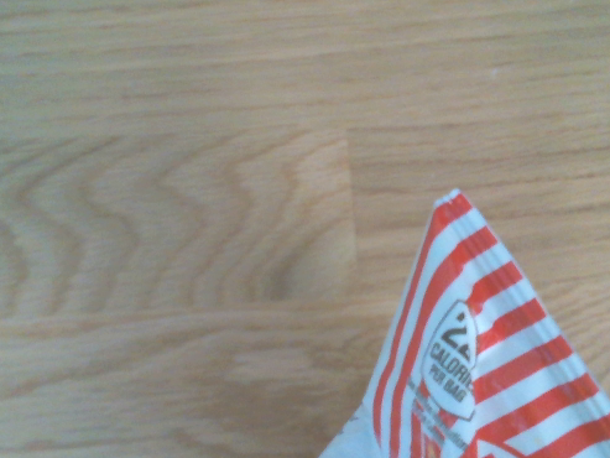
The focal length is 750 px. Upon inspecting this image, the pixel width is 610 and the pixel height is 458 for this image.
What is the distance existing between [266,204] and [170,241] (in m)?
0.03

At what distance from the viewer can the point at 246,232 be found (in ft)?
0.72

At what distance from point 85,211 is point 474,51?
0.406ft

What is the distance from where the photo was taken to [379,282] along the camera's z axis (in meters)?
0.22

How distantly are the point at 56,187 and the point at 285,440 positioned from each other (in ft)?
0.32

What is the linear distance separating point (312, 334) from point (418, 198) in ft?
0.17

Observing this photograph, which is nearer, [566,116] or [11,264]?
[11,264]

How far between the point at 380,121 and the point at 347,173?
0.061 ft

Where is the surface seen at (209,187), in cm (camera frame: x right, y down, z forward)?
(-2.8, -1.2, 21.7)

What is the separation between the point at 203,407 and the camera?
21.5 centimetres

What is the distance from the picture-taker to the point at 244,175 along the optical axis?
218 mm

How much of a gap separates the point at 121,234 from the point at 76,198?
16 mm

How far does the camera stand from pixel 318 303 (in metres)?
0.22

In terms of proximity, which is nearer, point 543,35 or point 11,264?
point 11,264

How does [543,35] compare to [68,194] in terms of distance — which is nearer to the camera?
[68,194]

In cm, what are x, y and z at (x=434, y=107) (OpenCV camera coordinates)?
(3.9, -3.6, 22.6)

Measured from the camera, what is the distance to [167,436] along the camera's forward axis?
214mm

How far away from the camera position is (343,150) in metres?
0.22

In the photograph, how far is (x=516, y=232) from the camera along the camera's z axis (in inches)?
9.02

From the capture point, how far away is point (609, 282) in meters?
0.23

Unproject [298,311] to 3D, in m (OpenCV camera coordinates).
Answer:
(-0.002, 0.024, 0.219)
